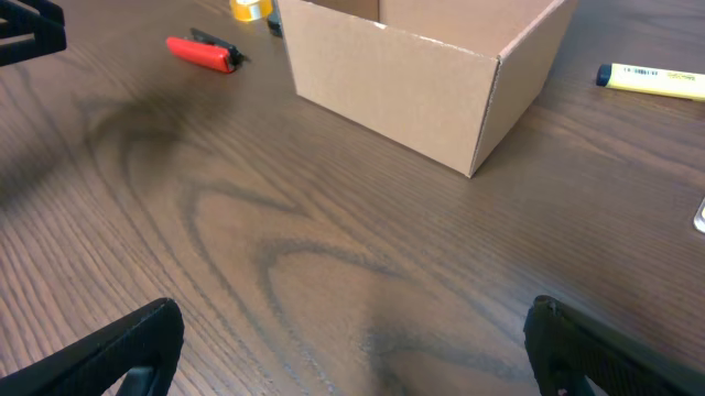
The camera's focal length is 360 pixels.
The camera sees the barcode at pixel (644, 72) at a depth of 31.5 cm.
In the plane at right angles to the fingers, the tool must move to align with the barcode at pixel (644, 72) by 26.2 cm right and 4.1 cm up.
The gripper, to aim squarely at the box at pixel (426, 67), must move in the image up.
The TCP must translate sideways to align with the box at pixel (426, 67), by 4.9 cm right.
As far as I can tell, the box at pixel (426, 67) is 22.9 cm from the camera.
